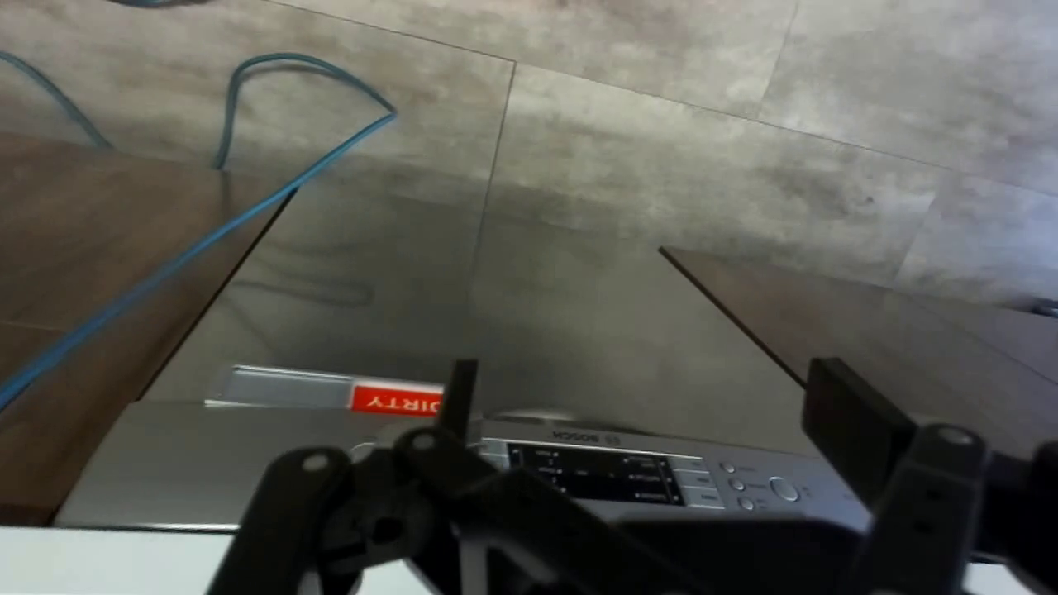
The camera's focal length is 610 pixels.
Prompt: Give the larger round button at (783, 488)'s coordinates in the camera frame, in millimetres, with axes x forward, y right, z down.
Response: 450, 186, 139

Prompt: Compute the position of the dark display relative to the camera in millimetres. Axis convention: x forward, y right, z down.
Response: 416, 41, 118

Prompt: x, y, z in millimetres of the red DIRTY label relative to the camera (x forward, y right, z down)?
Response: 446, -115, 72

